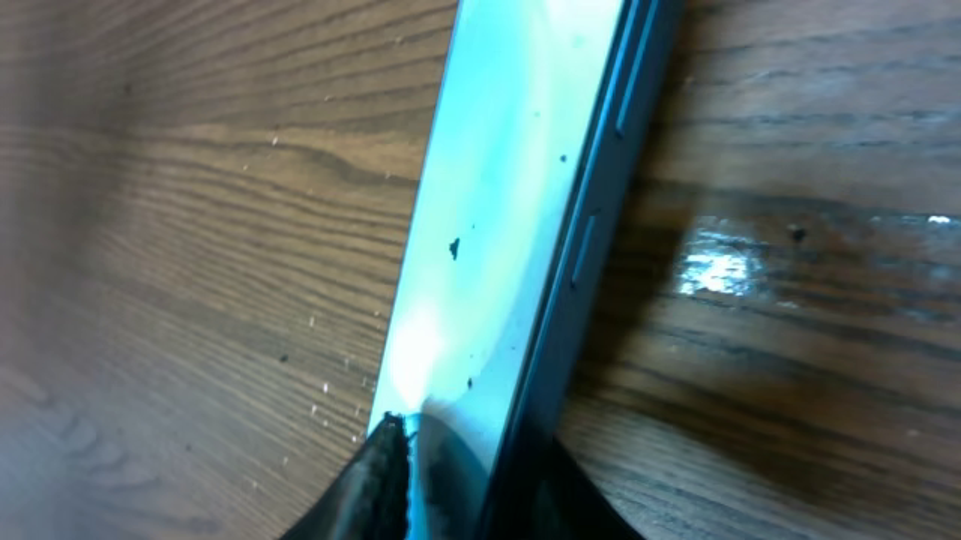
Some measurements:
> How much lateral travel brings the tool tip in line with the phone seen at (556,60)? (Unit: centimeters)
1.3 to the right
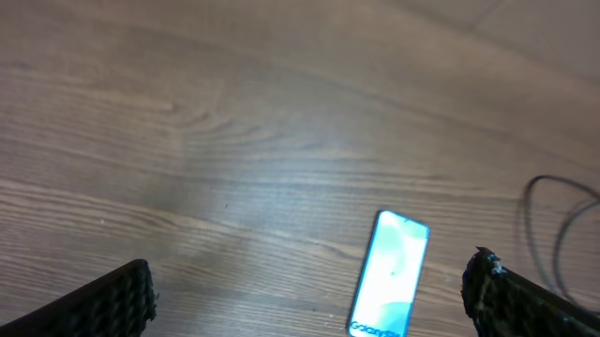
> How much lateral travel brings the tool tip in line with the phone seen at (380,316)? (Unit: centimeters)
9.5 to the right
